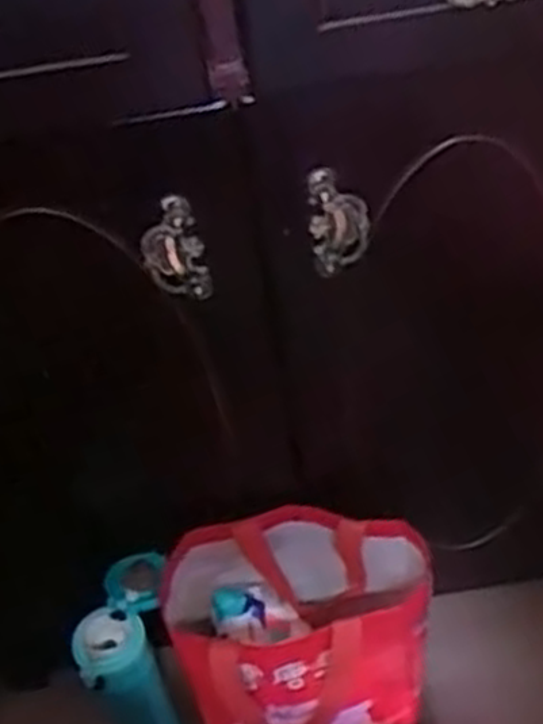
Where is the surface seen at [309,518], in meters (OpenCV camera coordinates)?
(0.034, 0.139, 0.903)

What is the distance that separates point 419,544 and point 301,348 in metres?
0.209

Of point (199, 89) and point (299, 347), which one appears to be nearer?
point (199, 89)

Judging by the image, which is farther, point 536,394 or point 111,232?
point 536,394

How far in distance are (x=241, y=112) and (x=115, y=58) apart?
8.5cm

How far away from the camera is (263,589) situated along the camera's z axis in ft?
3.128

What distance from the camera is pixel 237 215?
706mm

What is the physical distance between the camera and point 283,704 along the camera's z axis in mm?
870

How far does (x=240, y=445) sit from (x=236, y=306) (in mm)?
179

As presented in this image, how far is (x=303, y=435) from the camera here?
0.915 meters

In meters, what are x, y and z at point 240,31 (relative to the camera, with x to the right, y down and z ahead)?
(-0.018, -0.194, 0.601)

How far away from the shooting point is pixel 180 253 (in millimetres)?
701

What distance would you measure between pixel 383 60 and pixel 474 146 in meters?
0.096

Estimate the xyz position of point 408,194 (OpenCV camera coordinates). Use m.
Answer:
(0.094, -0.116, 0.699)

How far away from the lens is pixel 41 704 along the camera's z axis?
1.036 metres

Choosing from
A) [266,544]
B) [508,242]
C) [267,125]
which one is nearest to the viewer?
[267,125]

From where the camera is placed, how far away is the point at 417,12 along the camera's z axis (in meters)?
0.584

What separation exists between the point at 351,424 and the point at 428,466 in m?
0.089

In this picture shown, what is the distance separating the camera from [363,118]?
644mm

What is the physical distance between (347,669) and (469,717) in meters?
0.181

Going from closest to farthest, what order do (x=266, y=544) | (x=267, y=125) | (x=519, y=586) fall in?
(x=267, y=125), (x=266, y=544), (x=519, y=586)

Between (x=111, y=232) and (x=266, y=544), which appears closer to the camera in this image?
(x=111, y=232)

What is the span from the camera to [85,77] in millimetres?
598
